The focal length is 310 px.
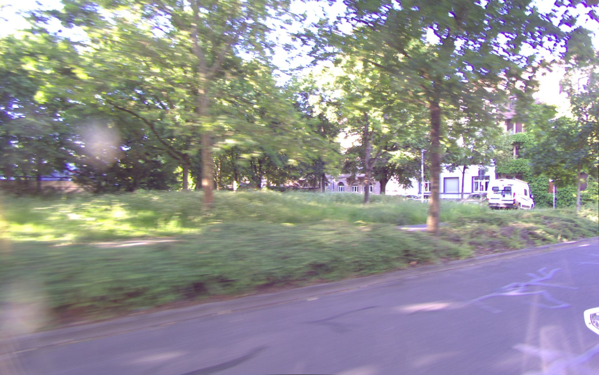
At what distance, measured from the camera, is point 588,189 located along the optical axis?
31.4m

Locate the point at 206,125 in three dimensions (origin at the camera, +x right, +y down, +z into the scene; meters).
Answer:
(-2.80, -1.81, 9.09)

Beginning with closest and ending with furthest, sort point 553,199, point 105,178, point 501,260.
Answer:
point 501,260, point 105,178, point 553,199

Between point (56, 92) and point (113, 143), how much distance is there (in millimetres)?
16081

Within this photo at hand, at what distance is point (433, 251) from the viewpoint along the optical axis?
22.7 feet

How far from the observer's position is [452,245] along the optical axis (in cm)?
738

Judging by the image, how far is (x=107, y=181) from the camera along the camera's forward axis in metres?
21.1

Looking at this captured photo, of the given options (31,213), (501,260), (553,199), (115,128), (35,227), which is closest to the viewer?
(501,260)

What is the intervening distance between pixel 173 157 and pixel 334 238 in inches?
623

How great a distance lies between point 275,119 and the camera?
12268 mm

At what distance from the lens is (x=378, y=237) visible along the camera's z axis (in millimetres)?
6178

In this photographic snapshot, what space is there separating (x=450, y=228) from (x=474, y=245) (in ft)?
3.97

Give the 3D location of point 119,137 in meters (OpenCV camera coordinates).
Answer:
(-12.96, -3.54, 21.81)

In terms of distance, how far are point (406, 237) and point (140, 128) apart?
51.5ft

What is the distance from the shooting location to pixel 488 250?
7.80 metres

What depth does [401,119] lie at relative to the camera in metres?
11.2

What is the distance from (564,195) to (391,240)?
37.3 meters

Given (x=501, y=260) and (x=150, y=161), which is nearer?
(x=501, y=260)

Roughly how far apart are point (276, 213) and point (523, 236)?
8.06 metres

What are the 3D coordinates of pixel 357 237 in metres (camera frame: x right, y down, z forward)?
(1.09, 0.90, 6.00)

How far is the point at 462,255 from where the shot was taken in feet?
23.4

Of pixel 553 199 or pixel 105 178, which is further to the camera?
pixel 553 199

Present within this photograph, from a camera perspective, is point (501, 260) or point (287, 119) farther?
point (287, 119)
